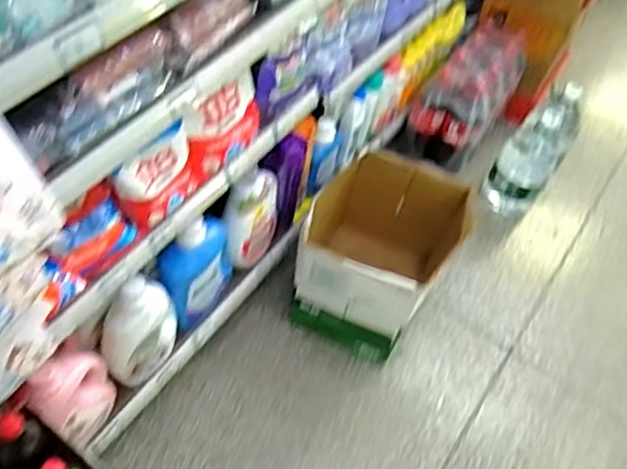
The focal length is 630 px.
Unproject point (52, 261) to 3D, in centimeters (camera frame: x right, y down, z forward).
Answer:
(-42.4, 4.4, 99.5)

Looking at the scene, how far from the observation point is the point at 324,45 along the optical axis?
1.41 meters

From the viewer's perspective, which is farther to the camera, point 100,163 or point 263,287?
point 263,287

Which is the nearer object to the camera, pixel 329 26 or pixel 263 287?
pixel 329 26

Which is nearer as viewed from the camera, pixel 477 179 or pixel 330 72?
pixel 330 72

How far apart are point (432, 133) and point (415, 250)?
0.41 m

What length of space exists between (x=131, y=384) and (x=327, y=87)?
0.80 meters

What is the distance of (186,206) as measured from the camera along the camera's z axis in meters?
1.18

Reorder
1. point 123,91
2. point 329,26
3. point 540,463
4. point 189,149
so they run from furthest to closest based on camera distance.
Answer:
point 540,463 → point 329,26 → point 189,149 → point 123,91

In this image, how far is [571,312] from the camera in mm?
1817

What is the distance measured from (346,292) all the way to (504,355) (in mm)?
507

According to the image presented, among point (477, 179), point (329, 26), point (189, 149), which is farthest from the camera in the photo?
point (477, 179)

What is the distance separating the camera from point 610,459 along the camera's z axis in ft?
5.08

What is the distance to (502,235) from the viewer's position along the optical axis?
6.594ft

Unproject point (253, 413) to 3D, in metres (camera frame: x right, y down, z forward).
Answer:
(-0.144, 0.423, 1.475)

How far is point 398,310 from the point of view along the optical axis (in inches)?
57.28

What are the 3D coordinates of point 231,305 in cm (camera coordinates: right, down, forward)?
(-20.2, 17.3, 153.0)

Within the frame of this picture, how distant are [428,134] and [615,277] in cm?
68.1

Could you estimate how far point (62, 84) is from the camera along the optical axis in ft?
2.47

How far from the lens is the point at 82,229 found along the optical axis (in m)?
1.01

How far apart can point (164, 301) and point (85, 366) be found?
0.648 ft

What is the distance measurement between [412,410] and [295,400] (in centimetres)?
28.5

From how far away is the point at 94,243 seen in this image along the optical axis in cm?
102.5
